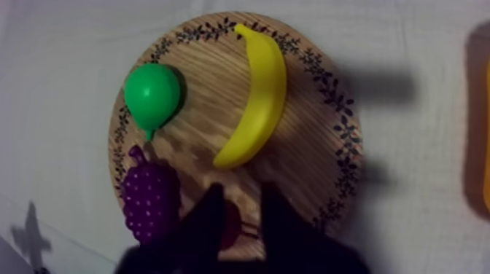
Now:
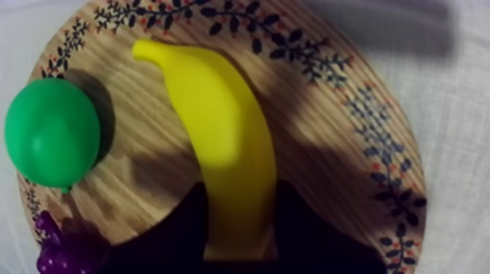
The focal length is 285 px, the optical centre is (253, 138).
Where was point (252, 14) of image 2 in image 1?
[255, 28]
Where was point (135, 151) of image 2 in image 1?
[199, 104]
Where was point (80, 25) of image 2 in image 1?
[166, 41]
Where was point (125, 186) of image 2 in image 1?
[191, 126]
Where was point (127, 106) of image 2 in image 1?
[195, 80]
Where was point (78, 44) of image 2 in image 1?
[165, 51]
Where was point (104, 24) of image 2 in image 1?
[181, 40]
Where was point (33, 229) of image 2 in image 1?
[113, 178]
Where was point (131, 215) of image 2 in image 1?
[193, 144]
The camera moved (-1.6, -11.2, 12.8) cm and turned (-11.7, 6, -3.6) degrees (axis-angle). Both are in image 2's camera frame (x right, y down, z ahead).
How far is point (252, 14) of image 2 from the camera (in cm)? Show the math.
Same point in image 1: (255, 28)
Lens distortion: too large to triangulate
Depth by eye ≈ 12.3 cm
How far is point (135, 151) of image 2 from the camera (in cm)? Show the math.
Same point in image 1: (199, 104)
Lens distortion: too large to triangulate
Depth by eye ≈ 16.1 cm
